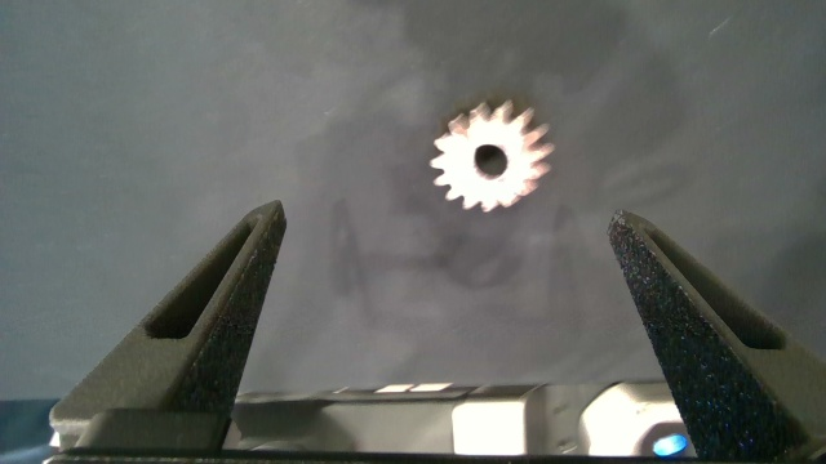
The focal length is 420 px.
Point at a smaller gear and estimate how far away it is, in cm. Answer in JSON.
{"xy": [488, 160], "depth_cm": 16.3}
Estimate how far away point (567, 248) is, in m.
0.206
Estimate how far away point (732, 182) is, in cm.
18.2
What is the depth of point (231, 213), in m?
0.203
